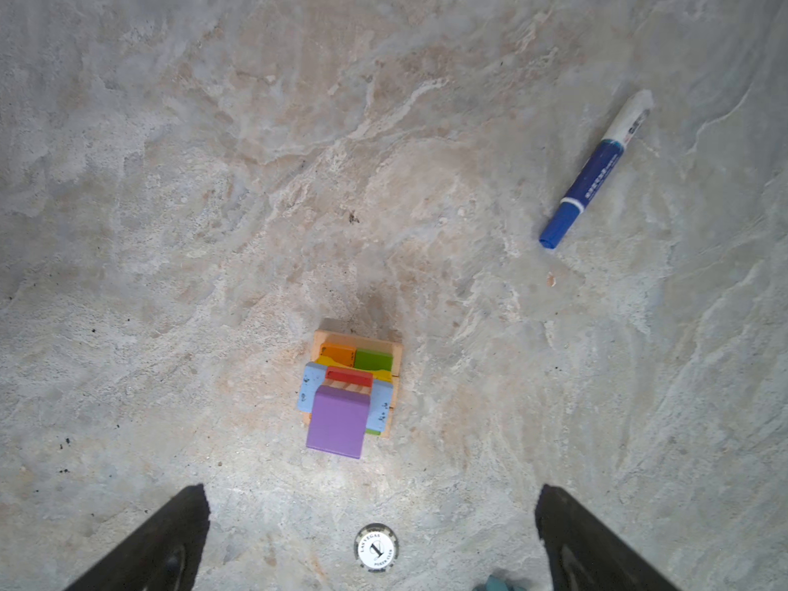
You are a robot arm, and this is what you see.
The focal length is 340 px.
Operator: With depth held fixed, what translation aligns the gripper with the blue marker pen at (592, 170)? Measure in centimetres. Positive means left and up.
Robot: (-18.0, +6.3)
Operator: is the gripper right of the purple cube at (338, 427)
Robot: Yes
Operator: How far does the hand have to reach forward to get level with the purple cube at (338, 427)? Measure in centimetres.
Robot: 7.4
